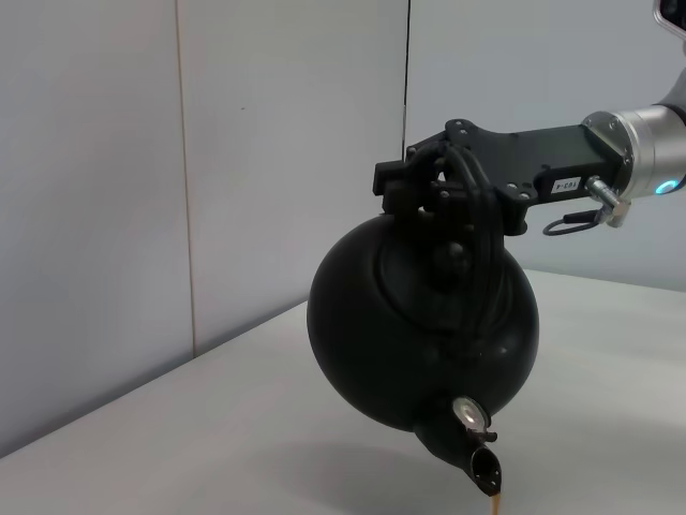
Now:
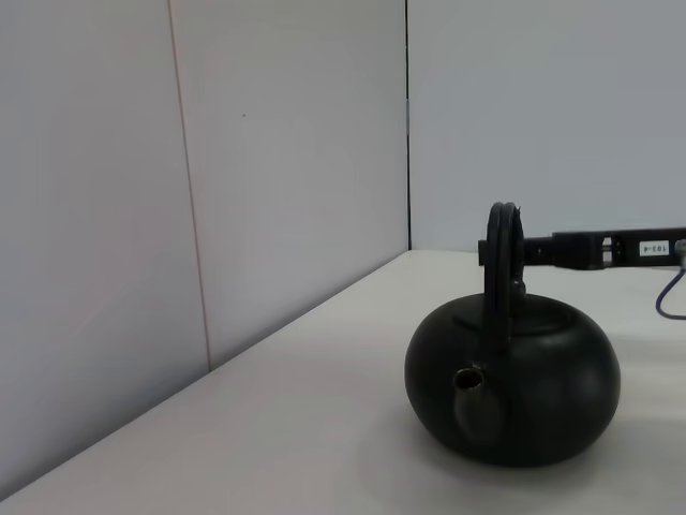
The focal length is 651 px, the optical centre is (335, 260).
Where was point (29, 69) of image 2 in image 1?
[34, 49]
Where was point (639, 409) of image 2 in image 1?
[610, 414]
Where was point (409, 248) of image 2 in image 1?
hidden
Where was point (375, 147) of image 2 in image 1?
[370, 151]
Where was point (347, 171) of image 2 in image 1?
[341, 172]
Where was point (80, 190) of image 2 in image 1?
[77, 171]
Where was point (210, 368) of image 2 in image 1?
[194, 355]
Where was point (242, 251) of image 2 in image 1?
[233, 243]
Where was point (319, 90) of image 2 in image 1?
[318, 91]
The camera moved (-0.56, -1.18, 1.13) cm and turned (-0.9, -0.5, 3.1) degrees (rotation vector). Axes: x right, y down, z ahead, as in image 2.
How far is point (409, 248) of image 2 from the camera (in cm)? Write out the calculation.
Same point in image 1: hidden, so can't triangulate
Depth ≈ 92.7 cm
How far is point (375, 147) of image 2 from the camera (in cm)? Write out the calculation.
Same point in image 1: (370, 151)
Lens distortion: small
Without the rotation = (370, 151) rotated by (0.9, 0.5, -3.1) degrees = (370, 139)
Shift in y = 139 - 147 = -8 px, too small to triangulate
Depth ≈ 80.8 cm
